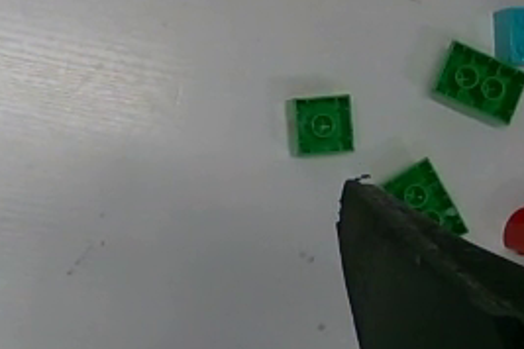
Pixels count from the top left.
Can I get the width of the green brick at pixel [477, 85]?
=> 1.8 inches
